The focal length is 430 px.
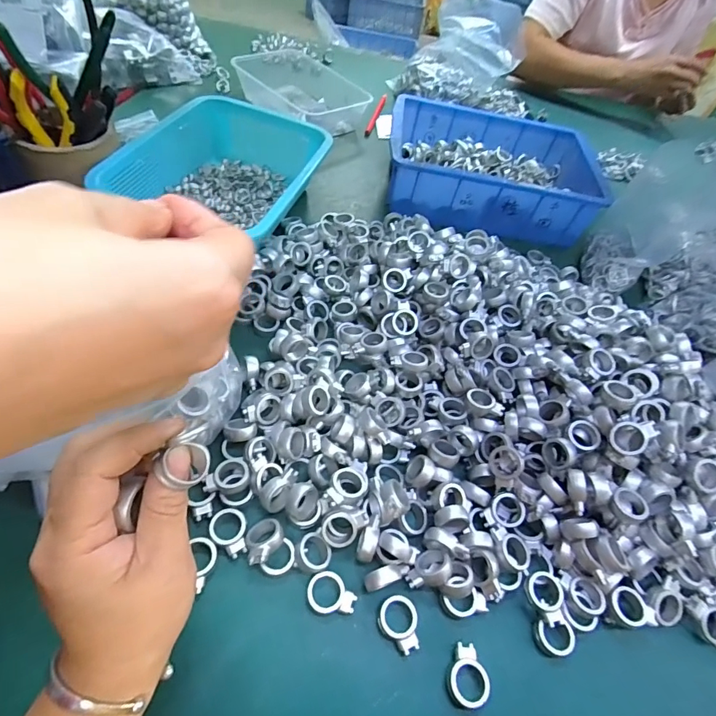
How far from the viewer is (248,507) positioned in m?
0.329

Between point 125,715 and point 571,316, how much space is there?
427 mm

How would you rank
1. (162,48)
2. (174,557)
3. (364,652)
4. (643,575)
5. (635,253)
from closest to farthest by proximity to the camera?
(174,557) → (364,652) → (643,575) → (635,253) → (162,48)

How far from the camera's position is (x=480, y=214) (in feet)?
1.946

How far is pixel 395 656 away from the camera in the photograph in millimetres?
286

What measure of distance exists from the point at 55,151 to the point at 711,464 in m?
0.652

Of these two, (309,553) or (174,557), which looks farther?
(309,553)

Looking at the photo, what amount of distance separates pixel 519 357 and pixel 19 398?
0.391 m

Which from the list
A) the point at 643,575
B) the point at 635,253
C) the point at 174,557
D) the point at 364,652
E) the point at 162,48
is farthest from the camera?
the point at 162,48

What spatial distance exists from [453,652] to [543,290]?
36.8 cm

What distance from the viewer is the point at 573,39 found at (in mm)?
929

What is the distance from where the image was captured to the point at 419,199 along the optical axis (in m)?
0.575

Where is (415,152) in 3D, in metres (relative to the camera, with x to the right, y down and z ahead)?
(0.086, -0.306, 0.638)

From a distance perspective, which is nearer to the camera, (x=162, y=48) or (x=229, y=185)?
(x=229, y=185)

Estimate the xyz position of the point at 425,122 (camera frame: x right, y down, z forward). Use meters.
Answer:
(0.107, -0.372, 0.674)

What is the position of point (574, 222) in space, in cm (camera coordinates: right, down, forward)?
(29.7, -18.6, 58.6)

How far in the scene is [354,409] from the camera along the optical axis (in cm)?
37.0

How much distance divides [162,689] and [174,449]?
16.2 centimetres

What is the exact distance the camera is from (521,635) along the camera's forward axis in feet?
1.000

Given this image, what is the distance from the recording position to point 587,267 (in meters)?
0.572

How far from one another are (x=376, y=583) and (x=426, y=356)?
0.647 ft

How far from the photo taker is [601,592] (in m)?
0.310
